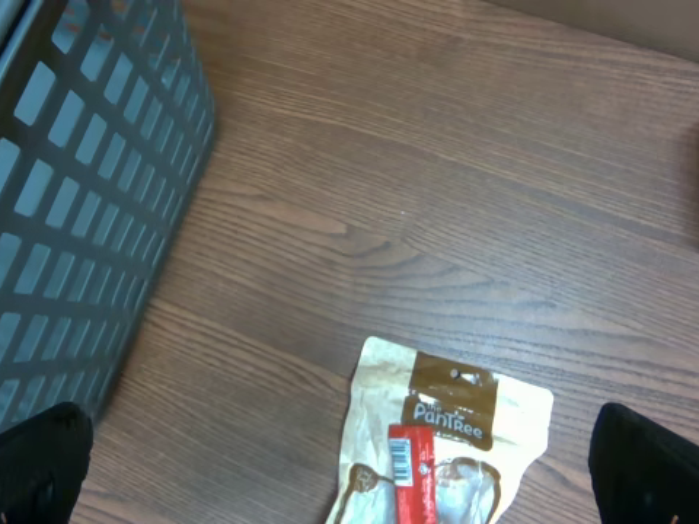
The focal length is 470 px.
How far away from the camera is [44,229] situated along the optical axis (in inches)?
8.83

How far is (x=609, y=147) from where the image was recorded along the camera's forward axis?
0.424 metres

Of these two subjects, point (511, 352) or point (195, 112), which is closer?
point (195, 112)

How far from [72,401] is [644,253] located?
1.522 feet

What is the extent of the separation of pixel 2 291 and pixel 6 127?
8.0 cm

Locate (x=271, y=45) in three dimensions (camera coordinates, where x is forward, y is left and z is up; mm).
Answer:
(456, 76, 210)

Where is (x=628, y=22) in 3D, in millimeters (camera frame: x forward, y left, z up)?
(426, -248, 213)

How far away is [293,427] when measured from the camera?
1.276 feet

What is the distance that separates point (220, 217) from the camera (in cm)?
42.5

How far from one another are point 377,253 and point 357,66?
0.183 meters

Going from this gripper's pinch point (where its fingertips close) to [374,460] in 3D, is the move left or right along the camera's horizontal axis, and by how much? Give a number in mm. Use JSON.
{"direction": "right", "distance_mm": 24}

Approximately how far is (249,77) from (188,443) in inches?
13.24

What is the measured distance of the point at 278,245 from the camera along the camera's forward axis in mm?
418

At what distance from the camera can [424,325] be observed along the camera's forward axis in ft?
1.314

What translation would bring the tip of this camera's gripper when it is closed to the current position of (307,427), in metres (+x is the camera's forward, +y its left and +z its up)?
(0.293, 0.030, -0.102)

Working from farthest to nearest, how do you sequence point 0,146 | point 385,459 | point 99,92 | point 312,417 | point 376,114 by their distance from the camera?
point 376,114, point 312,417, point 385,459, point 99,92, point 0,146

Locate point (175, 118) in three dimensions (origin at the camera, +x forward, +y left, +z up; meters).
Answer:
(0.331, 0.124, 0.102)

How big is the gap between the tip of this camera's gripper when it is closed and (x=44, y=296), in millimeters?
218

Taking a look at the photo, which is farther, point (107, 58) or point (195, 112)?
point (195, 112)

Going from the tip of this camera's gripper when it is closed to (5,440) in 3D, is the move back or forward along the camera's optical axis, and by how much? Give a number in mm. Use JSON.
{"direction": "back", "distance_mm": 24}

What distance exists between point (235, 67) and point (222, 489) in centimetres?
38.2

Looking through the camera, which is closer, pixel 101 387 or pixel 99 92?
pixel 99 92

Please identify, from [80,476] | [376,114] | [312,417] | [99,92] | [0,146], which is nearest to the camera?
[80,476]

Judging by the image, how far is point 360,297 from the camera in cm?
40.7

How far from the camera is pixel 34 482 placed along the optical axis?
0.247 feet

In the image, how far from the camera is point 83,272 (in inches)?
10.92

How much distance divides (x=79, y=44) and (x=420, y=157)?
0.289 m
